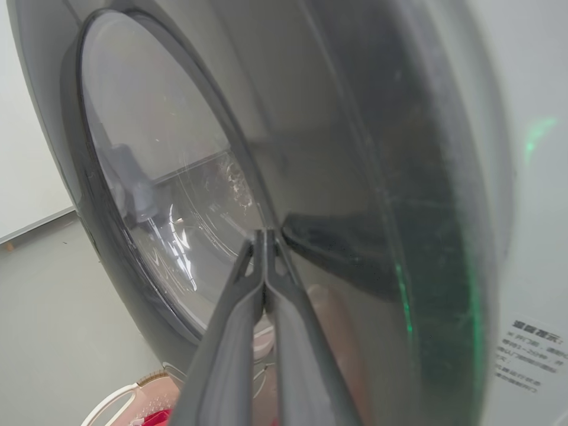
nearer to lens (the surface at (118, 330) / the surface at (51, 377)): surface at (51, 377)
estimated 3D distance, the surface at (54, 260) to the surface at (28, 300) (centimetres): 14
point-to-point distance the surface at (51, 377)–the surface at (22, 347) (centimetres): 11
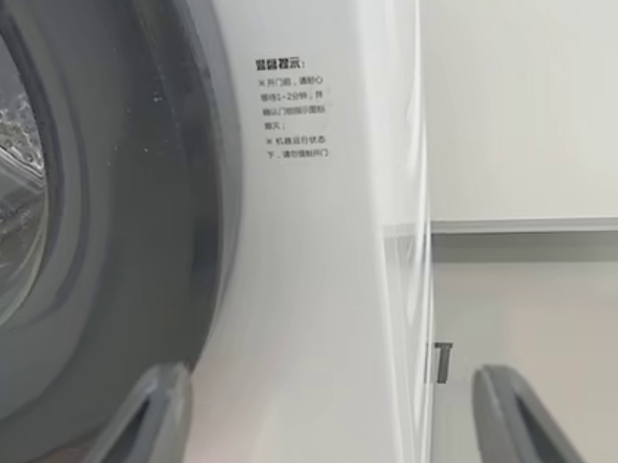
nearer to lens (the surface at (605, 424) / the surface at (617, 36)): surface at (605, 424)
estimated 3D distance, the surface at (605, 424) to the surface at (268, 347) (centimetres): 45
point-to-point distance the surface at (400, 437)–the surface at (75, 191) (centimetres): 20
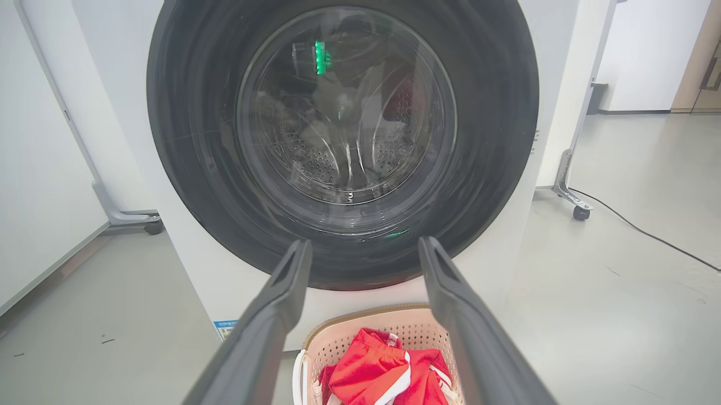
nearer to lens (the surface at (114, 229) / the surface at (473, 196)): surface at (473, 196)
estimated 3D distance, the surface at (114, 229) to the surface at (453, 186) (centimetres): 112
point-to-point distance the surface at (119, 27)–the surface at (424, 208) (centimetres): 40
